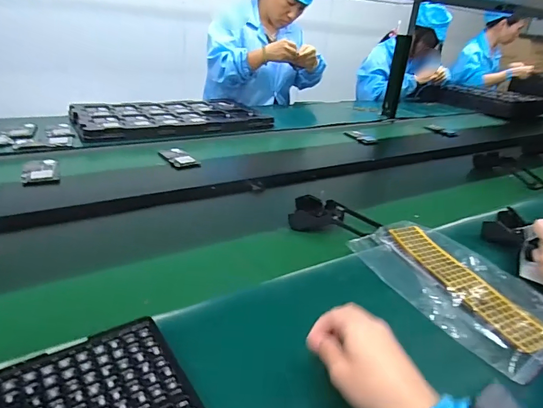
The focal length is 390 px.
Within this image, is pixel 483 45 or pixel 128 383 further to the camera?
pixel 483 45

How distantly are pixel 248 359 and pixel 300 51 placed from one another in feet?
4.57

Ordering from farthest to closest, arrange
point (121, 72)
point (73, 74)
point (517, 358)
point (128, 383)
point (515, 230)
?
point (121, 72), point (73, 74), point (515, 230), point (517, 358), point (128, 383)

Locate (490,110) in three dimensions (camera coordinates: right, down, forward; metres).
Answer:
(1.067, -0.454, 1.909)

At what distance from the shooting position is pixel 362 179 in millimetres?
1295

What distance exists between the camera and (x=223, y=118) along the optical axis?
124.1 centimetres

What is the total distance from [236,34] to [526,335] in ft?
4.62

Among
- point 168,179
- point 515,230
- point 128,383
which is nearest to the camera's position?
point 128,383

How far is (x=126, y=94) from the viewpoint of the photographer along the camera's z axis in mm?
2482

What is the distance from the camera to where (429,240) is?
2.176 feet

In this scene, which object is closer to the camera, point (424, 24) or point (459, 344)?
point (459, 344)

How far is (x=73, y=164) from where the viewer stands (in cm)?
89.8

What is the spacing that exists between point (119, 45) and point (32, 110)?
0.60 metres

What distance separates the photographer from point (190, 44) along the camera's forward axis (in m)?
2.55

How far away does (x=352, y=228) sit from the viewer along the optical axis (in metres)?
0.69

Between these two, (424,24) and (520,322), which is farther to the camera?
(424,24)

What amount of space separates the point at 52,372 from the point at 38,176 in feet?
1.92

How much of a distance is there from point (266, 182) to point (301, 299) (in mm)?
409

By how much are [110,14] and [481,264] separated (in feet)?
7.39

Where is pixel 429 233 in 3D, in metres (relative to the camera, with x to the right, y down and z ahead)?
(0.283, 0.052, 0.699)

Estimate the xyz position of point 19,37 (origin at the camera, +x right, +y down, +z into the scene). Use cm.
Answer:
(-116.2, -76.4, 181.1)

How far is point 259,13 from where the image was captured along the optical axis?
5.341 ft

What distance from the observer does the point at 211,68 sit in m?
1.53
